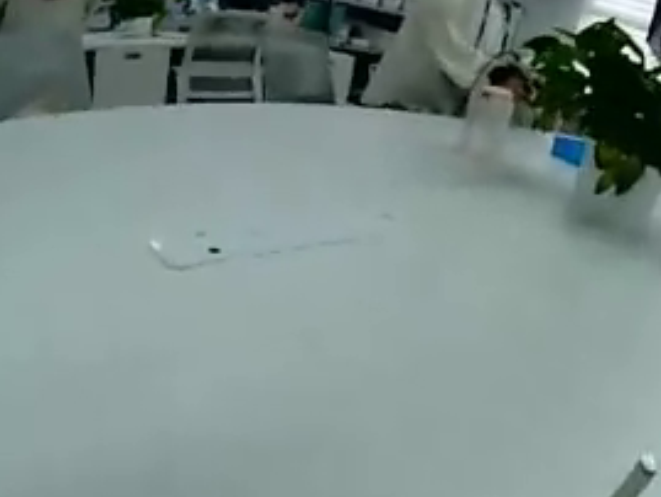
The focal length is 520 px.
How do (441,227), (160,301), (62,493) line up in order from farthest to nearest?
(441,227) > (160,301) > (62,493)

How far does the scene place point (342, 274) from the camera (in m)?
0.435

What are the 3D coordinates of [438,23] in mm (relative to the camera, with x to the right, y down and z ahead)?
(299, -666, 1396)

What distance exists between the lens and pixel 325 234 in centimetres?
50.3

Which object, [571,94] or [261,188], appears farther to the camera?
[571,94]

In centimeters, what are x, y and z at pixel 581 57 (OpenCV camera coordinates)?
(37.6, -31.4, 70.7)

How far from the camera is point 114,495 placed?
0.204 m

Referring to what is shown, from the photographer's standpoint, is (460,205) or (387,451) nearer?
(387,451)

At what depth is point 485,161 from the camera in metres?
0.970

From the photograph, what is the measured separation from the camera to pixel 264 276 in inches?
16.05

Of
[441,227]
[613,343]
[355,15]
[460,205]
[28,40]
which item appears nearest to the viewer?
[613,343]

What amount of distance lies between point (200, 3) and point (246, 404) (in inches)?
173.92

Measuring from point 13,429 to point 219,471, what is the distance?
116 mm

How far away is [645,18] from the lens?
4766 mm

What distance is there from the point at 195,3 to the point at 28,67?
3.432 metres

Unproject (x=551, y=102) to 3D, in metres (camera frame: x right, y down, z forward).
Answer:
(0.351, -0.252, 0.774)

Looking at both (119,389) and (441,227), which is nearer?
(119,389)

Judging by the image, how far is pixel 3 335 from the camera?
289 mm

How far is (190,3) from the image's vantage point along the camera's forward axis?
3.919 m

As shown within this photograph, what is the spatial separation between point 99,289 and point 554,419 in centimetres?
33.2

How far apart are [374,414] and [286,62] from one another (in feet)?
8.160

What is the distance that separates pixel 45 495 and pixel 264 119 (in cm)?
81.5

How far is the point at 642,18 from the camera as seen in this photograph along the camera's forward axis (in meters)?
4.790
